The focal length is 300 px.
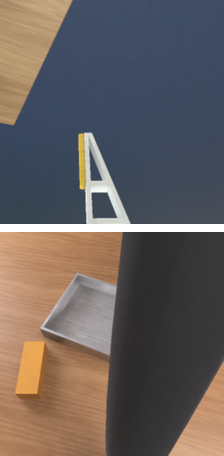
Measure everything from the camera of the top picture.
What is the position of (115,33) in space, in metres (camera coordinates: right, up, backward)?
(0.012, 0.377, -1.456)

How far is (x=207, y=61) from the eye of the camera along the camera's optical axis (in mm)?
1690

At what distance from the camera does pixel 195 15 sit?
143.2cm

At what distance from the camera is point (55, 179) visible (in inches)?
105.55

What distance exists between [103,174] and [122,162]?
245.8 cm

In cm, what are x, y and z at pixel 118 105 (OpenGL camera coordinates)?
(3.8, 4.3, -191.0)

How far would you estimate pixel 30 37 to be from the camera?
0.453 m

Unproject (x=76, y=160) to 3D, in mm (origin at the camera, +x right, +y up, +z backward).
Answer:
(-295, -398, -2443)

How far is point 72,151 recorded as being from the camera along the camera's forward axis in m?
2.324

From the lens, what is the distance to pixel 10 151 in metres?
2.232

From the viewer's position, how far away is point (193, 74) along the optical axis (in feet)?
5.785

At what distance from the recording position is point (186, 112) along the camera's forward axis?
205.3cm

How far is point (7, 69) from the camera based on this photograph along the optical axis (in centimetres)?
50.1
